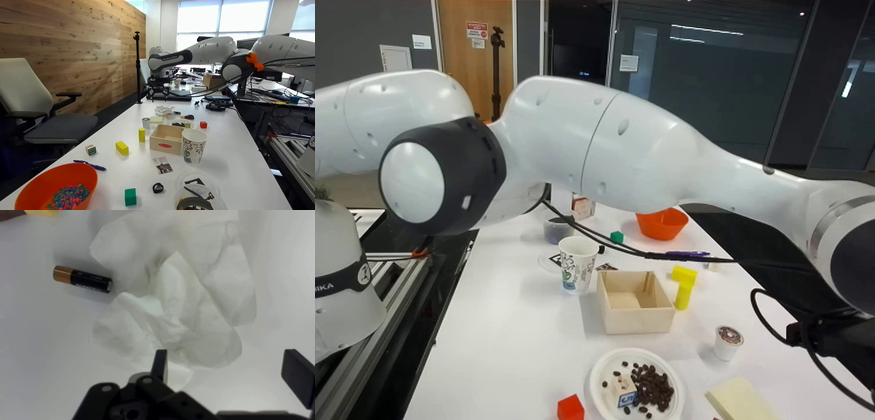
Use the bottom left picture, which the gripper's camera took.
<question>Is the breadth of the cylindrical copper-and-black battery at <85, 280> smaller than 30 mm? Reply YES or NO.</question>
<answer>YES</answer>
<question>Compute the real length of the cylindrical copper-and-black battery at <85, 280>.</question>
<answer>Somewhere around 49 mm.</answer>
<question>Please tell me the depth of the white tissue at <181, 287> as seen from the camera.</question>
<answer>182 mm from the camera.</answer>
